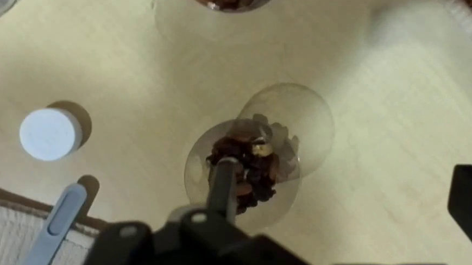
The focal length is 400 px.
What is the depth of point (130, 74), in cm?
35.2
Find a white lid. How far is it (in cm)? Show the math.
Position in the image: (49, 128)
Edges: (50, 108), (50, 160)
Apparent size = 160 - 108 = 52 px
True size ≈ 4.3 cm
Distance = focal length * true size / apparent size = 400 * 4.3 / 52 = 33.1 cm
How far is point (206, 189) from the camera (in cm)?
36.7
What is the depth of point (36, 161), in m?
0.348
